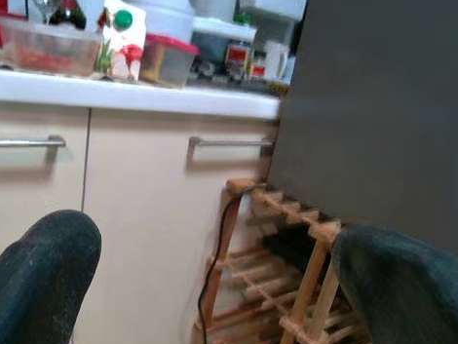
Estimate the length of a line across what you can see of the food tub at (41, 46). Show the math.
Real size ~ 12.9 cm
Opposite edges: (2, 41), (97, 54)
Size in pixels = sqrt((97 - 2)**2 + (54 - 41)**2) = 96 px
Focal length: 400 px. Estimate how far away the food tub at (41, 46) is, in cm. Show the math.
Distance = focal length * real size / size in pixels = 400 * 12.9 / 96 = 53.8 cm
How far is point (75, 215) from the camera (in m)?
0.097
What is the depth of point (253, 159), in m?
0.847
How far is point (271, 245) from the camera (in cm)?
90.6
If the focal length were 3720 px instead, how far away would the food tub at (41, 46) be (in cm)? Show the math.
Distance = focal length * real size / size in pixels = 3720 * 12.9 / 96 = 499.9 cm
